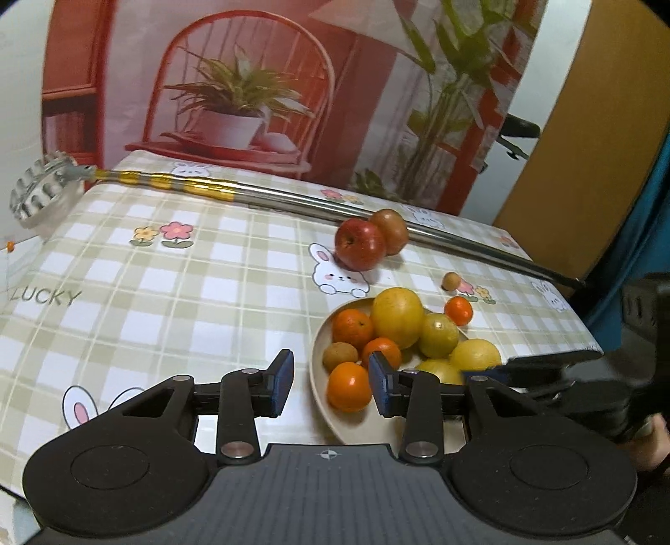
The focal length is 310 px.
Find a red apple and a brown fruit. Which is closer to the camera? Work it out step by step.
Red apple: pixel (359, 239), depth ≈ 36.4 cm
Brown fruit: pixel (389, 222), depth ≈ 40.6 cm
Compare the depths: 36.4 < 40.6
Answer: red apple
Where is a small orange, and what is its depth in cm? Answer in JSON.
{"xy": [347, 390], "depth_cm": 22.0}
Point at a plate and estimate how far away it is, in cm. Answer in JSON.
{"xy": [364, 426], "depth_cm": 23.2}
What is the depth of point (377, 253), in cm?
37.1
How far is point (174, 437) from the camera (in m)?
0.060
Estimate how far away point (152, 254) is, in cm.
30.6
